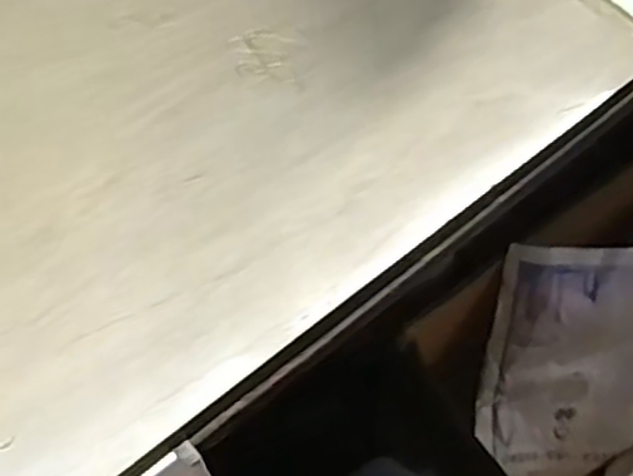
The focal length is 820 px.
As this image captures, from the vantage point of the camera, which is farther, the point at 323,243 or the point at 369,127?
the point at 369,127

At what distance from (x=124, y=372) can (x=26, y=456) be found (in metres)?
0.064

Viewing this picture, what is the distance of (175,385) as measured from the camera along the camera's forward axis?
0.438 meters

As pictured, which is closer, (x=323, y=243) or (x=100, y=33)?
(x=323, y=243)

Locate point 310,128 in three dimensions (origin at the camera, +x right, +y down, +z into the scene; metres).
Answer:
(-0.003, -0.072, 0.547)

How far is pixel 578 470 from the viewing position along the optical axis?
3.111 ft

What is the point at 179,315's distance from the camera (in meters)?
0.462

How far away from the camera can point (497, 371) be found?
0.906 m

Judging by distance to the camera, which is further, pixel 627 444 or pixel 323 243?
pixel 627 444

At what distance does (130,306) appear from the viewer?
46.4 centimetres

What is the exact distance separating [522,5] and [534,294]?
36.6 cm

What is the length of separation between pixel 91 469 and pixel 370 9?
373mm

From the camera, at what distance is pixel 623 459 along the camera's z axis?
0.954 metres

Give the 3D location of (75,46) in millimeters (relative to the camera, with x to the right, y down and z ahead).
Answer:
(-166, -131, 585)

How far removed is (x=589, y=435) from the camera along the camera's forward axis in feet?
3.108

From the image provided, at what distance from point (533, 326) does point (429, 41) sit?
41.7 centimetres

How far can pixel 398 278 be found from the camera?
48.8 centimetres

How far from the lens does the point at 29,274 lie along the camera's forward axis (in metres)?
0.474

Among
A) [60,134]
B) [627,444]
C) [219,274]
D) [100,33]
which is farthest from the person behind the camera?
[627,444]

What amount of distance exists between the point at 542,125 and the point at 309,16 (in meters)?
0.187

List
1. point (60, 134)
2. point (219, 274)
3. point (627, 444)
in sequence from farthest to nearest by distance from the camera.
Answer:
1. point (627, 444)
2. point (60, 134)
3. point (219, 274)

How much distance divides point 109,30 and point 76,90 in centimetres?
6.8

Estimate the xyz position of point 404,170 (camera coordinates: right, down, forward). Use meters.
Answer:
(0.057, -0.042, 0.525)
